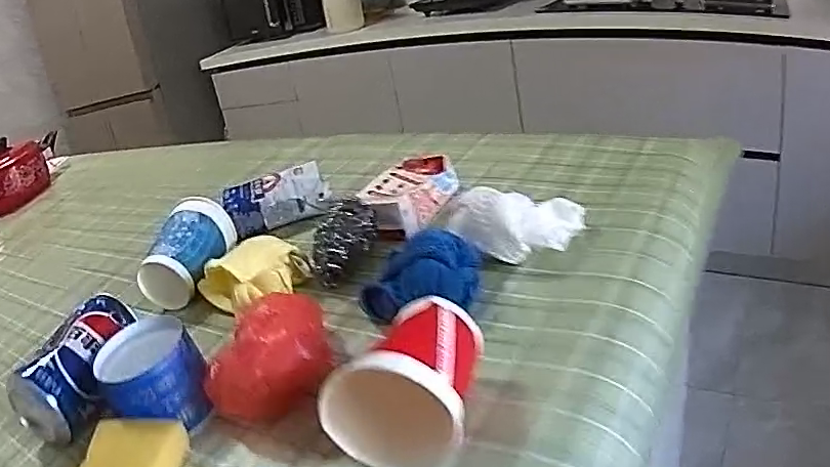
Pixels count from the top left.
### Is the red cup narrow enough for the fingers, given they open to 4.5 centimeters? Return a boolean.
False

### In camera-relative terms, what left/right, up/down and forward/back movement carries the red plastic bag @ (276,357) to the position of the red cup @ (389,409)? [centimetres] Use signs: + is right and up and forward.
7.1, -2.1, -3.7

